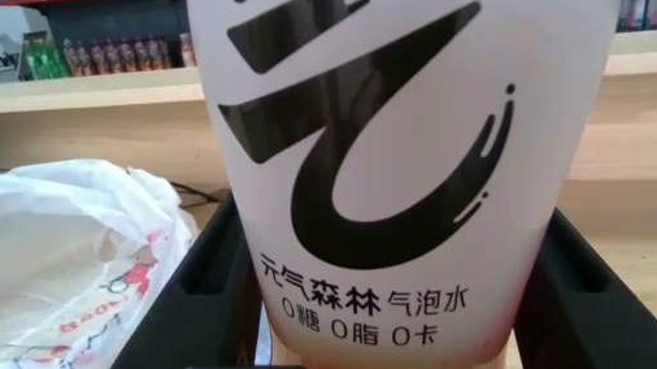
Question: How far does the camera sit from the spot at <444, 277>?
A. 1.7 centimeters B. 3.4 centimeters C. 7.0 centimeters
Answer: C

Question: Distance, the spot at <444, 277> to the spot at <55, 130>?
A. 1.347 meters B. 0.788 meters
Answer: B

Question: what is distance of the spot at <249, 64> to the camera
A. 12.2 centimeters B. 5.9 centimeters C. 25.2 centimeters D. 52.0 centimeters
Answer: B

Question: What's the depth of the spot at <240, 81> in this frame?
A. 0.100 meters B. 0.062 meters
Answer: B

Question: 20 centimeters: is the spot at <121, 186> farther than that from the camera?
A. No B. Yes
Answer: B

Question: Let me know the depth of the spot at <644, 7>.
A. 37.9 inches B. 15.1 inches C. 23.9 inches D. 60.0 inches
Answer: D

